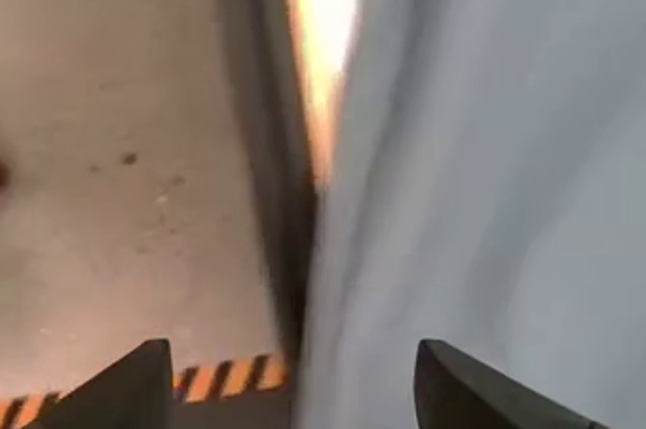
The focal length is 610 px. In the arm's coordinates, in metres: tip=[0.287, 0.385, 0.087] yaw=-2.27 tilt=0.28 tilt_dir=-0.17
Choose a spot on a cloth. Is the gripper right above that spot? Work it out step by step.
Cloth: at (580, 213)
Spot straight below the gripper: (306, 291)
Error right in the image ≈ 0.082 m
Error up in the image ≈ 0.026 m
Image right, in the arm's axes = (cos(yaw), sin(yaw)) = (cos(-2.27), sin(-2.27)) = (-0.644, -0.765)
Image up, in the arm's axes = (-sin(yaw), cos(yaw)) = (0.765, -0.644)
Move = error right · image right + error up · image up = 0.082 · (-0.644, -0.765) + 0.026 · (0.765, -0.644) = (-0.033, -0.079) m
Goal = tip + move = (0.287, 0.385) + (-0.033, -0.079) = (0.254, 0.306) m
Distance to move = √((-0.033)² + (-0.079)²) = 0.086 m
Lined up (within 0.02 m)? 0.086 ≥ 0.02, so no
